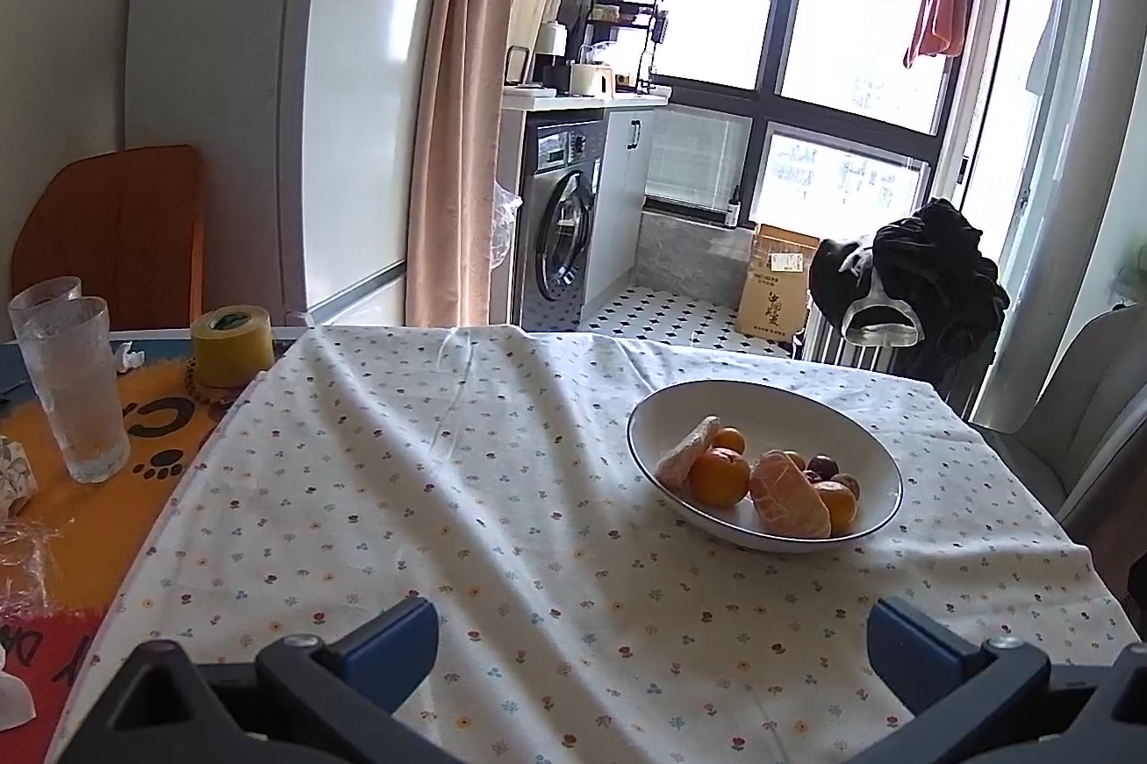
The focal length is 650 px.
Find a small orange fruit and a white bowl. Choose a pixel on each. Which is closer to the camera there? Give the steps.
Small orange fruit: pixel (718, 477), depth ≈ 44.0 cm
White bowl: pixel (777, 418), depth ≈ 54.0 cm
Comparison: 44.0 < 54.0
Closer: small orange fruit
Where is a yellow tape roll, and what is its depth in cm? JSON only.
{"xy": [231, 339], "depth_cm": 47.7}
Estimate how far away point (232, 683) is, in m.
0.076
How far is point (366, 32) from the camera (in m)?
0.865
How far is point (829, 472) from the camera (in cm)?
48.9
